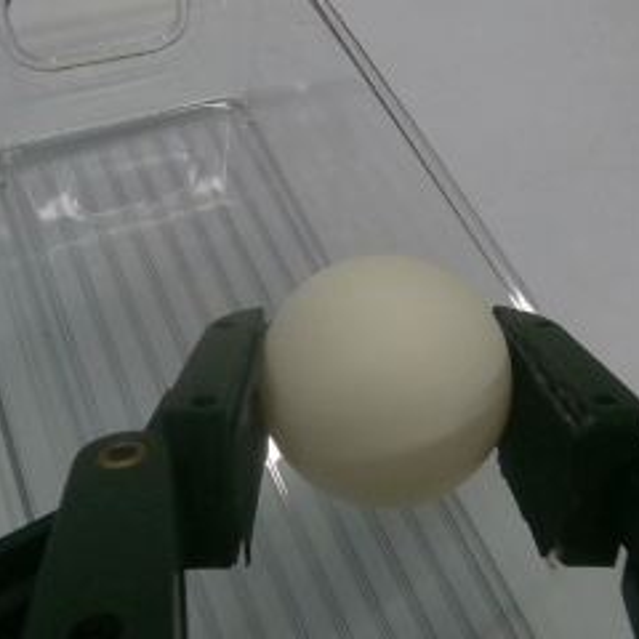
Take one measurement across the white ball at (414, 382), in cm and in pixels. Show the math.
True span ≈ 3.7 cm
Edge pixels: (262, 382), (509, 382)
Span in the image = 509 − 262 = 247 px
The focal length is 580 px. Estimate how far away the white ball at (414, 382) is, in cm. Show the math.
Distance from the camera = focal length × true span ÷ span in the image = 580 × 3.7 ÷ 247 = 8.7 cm
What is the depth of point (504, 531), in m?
0.170
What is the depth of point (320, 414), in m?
0.083
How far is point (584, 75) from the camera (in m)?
0.266
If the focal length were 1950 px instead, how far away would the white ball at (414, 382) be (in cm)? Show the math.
Distance from the camera = focal length × true span ÷ span in the image = 1950 × 3.7 ÷ 247 = 29.2 cm
